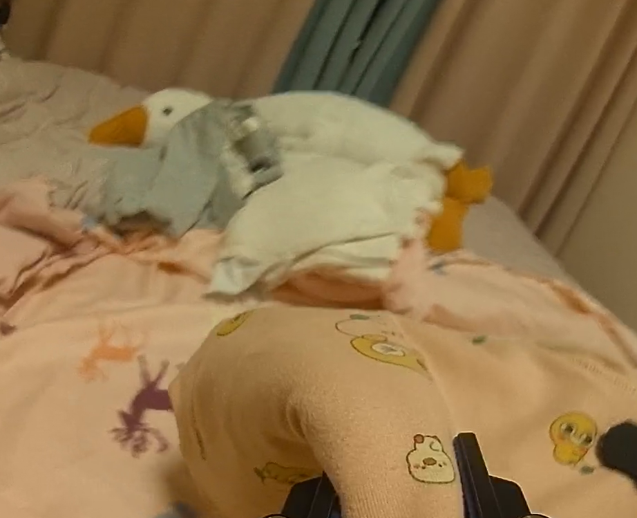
pixel (x=478, y=22) camera depth (m): 1.170
pixel (x=149, y=359)/pixel (x=587, y=111) farther from lens: pixel (x=587, y=111)
sensor-to-pixel (x=56, y=434) distance (m): 0.271
lens-to-pixel (x=202, y=31) distance (m): 1.152
pixel (x=366, y=202) camera depth (m): 0.552
pixel (x=434, y=501) depth (from camera) (m): 0.078
